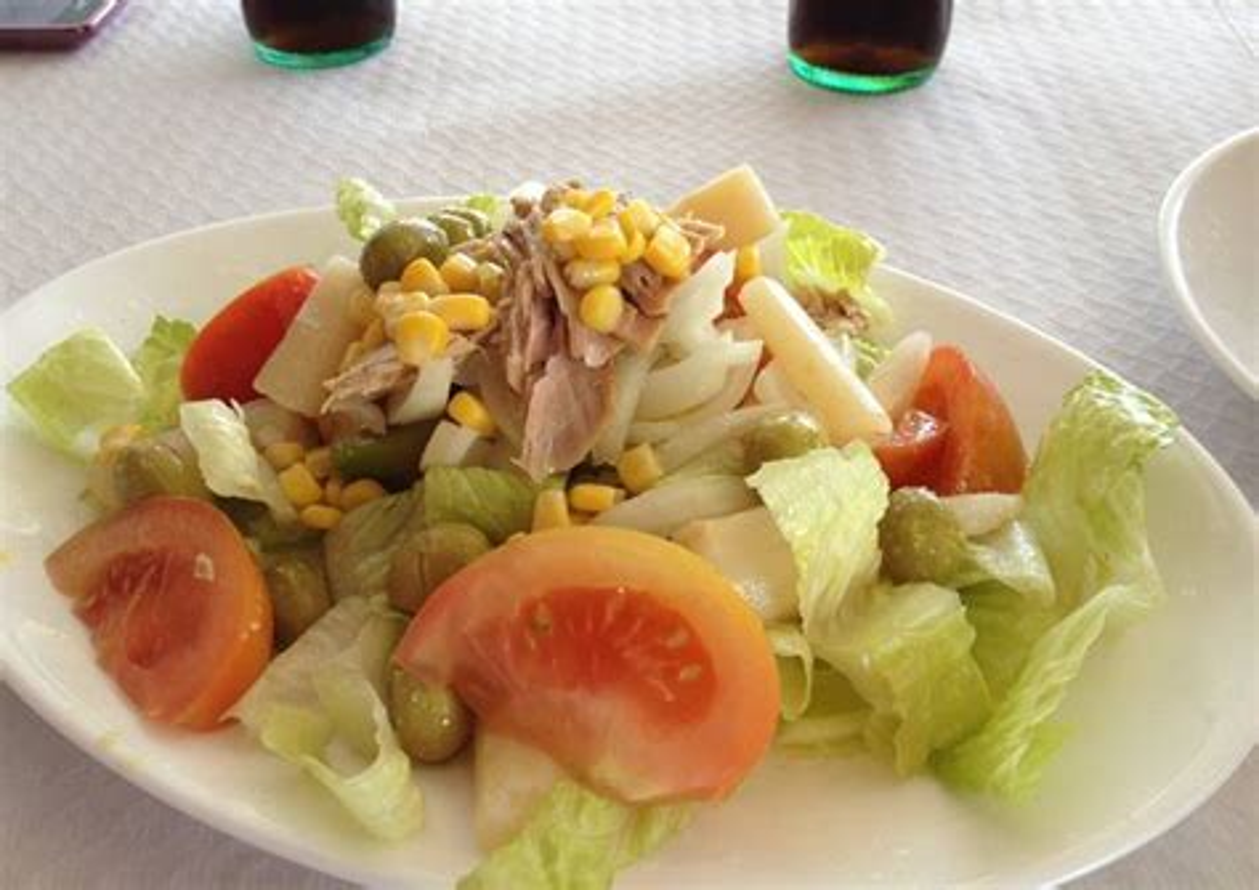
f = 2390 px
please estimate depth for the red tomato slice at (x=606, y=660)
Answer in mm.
~472 mm
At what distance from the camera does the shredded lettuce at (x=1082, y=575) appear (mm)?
~527 mm
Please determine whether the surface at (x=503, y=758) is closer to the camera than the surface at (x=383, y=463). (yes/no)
yes
